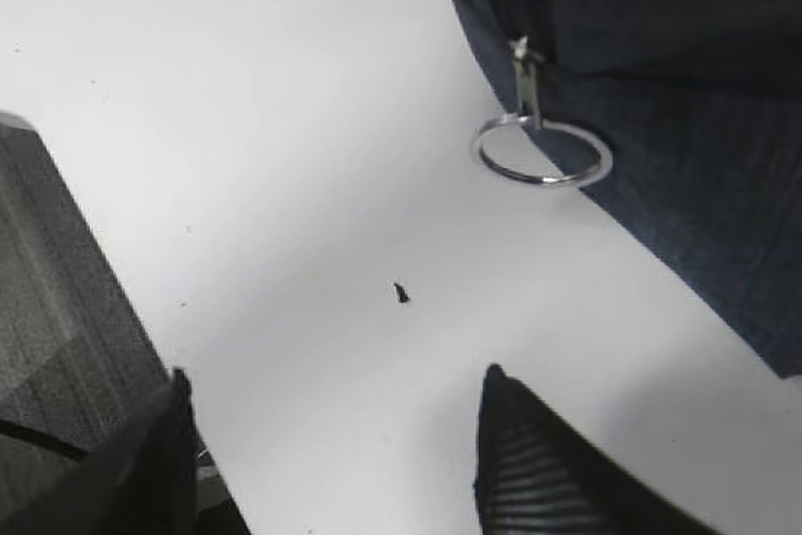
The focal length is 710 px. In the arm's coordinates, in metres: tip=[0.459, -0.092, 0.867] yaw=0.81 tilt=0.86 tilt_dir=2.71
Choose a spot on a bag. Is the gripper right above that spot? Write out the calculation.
Bag: at (664, 54)
Spot straight below the gripper: (446, 474)
Error right in the image ≈ 0.058 m
Error up in the image ≈ 0.045 m
Image right, in the arm's axes = (cos(yaw), sin(yaw)) = (cos(0.81), sin(0.81)) = (0.689, 0.724)
Image up, in the arm's axes = (-sin(yaw), cos(yaw)) = (-0.724, 0.689)
Move = error right × image right + error up × image up = 0.058 × (0.689, 0.724) + 0.045 × (-0.724, 0.689) = (0.007, 0.073) m
Target = tip + move = (0.459, -0.092) + (0.007, 0.073) = (0.466, -0.019) m
Length of the move = √(0.007² + 0.073²) = 0.073 m
Lined up (within 0.02 m)? 0.073 ≥ 0.02, so no
